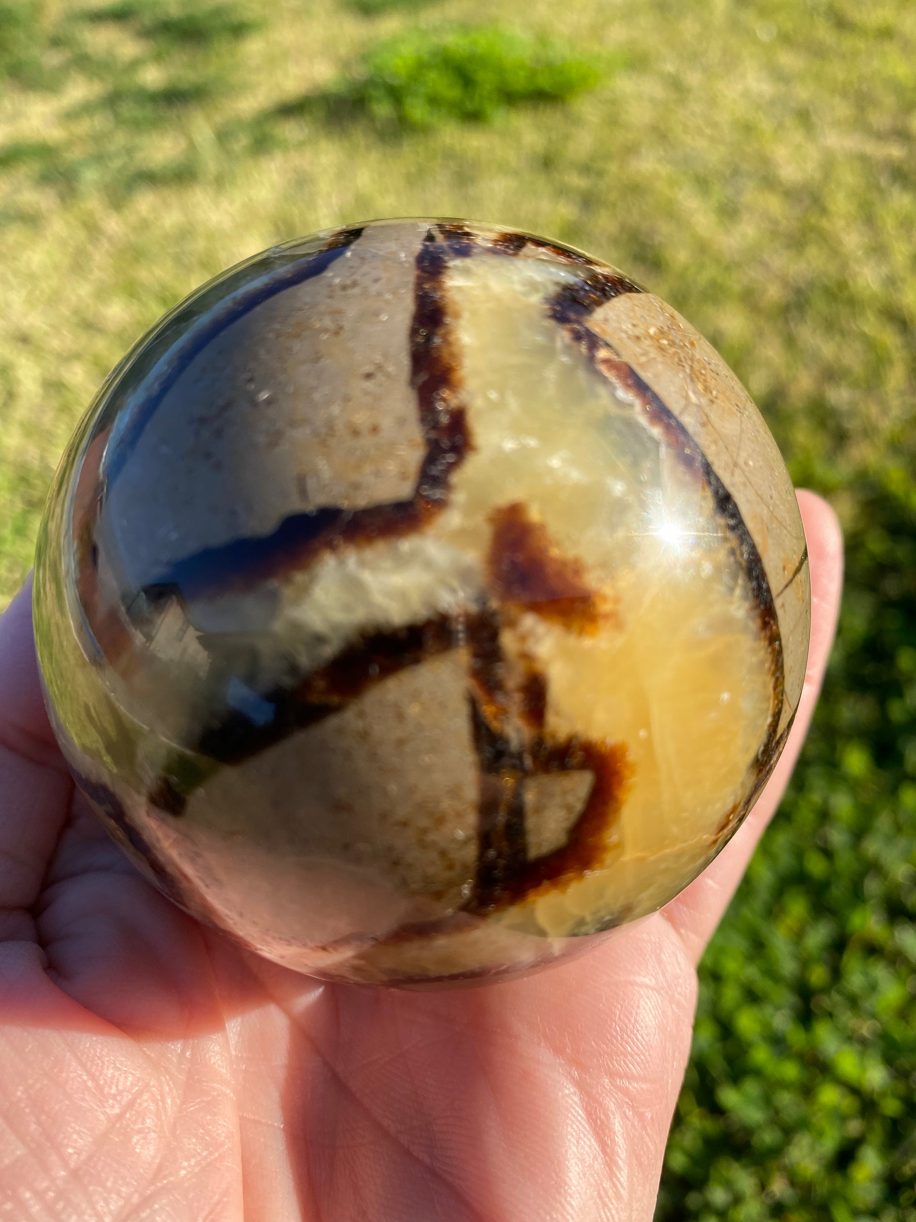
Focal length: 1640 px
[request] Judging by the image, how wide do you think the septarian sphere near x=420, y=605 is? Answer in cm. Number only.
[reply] 7.7
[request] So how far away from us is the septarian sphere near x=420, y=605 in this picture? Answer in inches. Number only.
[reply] 6.3
